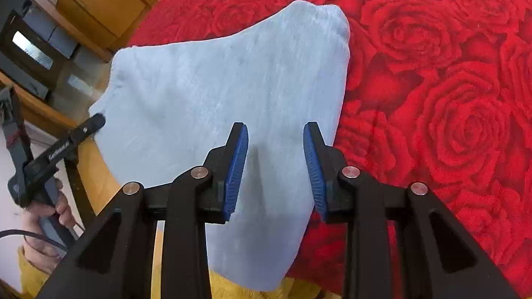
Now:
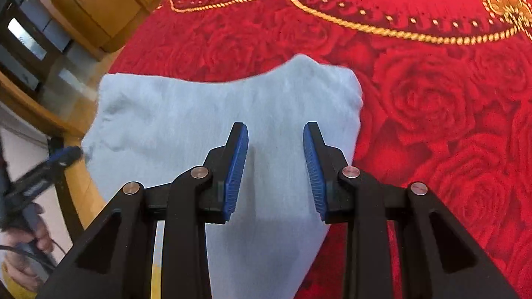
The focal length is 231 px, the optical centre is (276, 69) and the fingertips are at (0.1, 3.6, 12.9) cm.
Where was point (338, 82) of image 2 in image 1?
[326, 13]
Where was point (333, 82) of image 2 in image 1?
[322, 14]
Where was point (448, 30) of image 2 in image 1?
out of view
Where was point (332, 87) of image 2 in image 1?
[321, 17]
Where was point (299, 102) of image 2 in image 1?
[294, 34]
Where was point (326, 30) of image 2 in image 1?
out of view
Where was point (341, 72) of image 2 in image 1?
[329, 8]
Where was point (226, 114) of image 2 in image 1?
[232, 58]
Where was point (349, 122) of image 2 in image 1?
[339, 47]
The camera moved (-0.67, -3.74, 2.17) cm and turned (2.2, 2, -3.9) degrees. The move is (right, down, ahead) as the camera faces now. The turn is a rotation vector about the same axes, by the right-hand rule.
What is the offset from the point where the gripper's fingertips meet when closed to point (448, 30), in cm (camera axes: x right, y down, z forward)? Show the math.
Match in image 1: out of view, so can't triangulate
Depth ≈ 16.8 cm
Right of the camera ≈ 16.0 cm
Down from the camera ≈ -3.6 cm
From the fingertips = (right, down, depth) − fingertips = (16.0, -3.6, 16.8) − (0.1, 3.6, 12.9) = (15.9, -7.2, 3.9) cm
Between the fingers? no
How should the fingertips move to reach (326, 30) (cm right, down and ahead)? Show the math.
Match in image 1: out of view, so can't triangulate
Depth ≈ 22.2 cm
Right of the camera ≈ 5.0 cm
Down from the camera ≈ -3.9 cm
From the fingertips = (right, down, depth) − fingertips = (5.0, -3.9, 22.2) − (0.1, 3.6, 12.9) = (4.9, -7.5, 9.3) cm
Between the fingers? no
